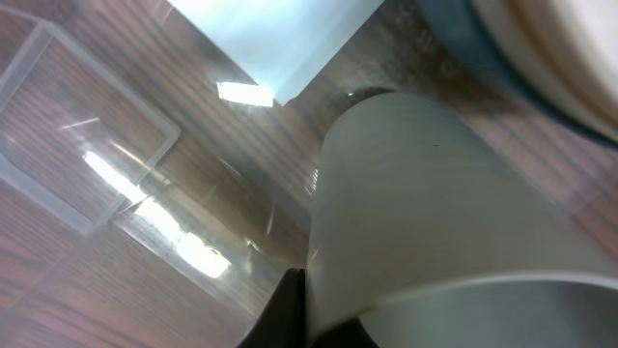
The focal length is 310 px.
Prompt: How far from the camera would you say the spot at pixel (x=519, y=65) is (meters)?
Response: 0.064

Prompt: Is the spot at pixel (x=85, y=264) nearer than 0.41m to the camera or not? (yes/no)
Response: yes

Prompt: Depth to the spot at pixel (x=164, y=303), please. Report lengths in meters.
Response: 0.181

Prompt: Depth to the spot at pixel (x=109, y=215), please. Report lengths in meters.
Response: 0.164

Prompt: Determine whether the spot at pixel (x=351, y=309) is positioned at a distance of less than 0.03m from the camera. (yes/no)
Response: no

